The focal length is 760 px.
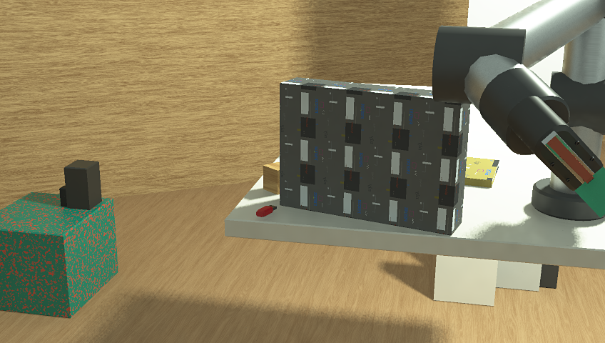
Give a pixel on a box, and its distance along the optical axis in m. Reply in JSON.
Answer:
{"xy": [373, 153], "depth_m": 1.110}

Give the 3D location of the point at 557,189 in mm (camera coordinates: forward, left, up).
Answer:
(1177, -397, -27)

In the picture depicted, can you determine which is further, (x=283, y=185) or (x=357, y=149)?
(x=283, y=185)

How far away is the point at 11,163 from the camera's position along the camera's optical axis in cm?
361.9

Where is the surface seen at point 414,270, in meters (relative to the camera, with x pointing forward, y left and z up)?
(3.044, -0.453, -0.398)

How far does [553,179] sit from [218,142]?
2934 mm

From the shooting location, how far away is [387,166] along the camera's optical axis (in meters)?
1.105

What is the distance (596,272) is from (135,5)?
7.864 feet

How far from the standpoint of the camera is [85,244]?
270.4cm

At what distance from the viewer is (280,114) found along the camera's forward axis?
116.1 centimetres

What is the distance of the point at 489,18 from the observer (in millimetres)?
2617

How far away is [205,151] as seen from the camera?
13.050 ft

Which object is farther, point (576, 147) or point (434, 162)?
point (434, 162)

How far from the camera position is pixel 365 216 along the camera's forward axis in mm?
1143

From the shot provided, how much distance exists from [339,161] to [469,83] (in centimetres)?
32.2

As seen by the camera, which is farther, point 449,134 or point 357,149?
point 357,149

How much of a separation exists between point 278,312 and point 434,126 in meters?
1.752

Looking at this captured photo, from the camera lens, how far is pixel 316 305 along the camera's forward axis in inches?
108.18
